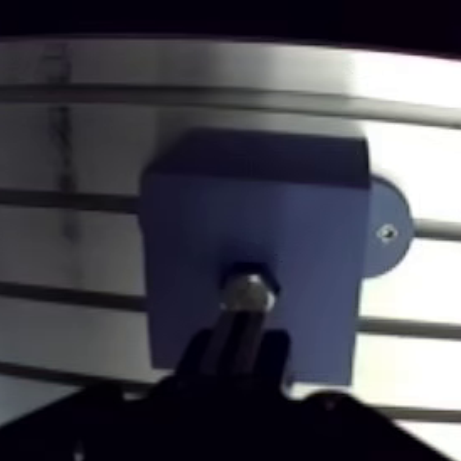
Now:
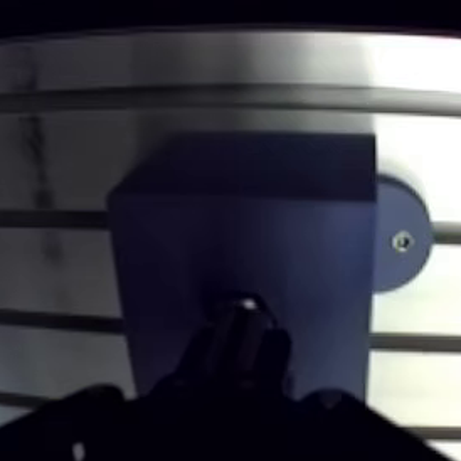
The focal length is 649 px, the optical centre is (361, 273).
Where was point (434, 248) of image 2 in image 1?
[414, 241]
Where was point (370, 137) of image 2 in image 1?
[363, 140]
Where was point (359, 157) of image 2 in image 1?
[354, 158]
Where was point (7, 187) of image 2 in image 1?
[31, 170]
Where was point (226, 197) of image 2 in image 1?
[245, 181]
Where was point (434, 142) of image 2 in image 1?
[420, 148]
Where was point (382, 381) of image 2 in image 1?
[365, 362]
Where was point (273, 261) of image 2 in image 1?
[282, 238]
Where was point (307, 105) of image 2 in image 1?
[309, 110]
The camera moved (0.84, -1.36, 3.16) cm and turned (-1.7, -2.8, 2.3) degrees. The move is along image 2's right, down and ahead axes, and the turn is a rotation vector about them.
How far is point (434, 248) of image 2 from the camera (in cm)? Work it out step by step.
In image 1: (414, 241)
Lens distortion: small
With the camera's turn undone = (414, 241) rotated by (1.7, 2.8, -2.3) degrees = (444, 219)
Parallax in y = 219 - 248 = -29 px
Pixels from centre = 219 - 273 = -54 px
Depth = (focal length × move down - pixels from centre × move ahead) / parallax = (649 × (-1.36) - (-54) × 3.16) / (-29) = (-882.64 - (-170.64)) / (-29) = -712 / (-29) = 24.6 cm
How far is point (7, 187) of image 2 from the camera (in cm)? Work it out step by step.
In image 1: (31, 170)
Lens distortion: too large to triangulate
Estimated depth ≈ 23.8 cm
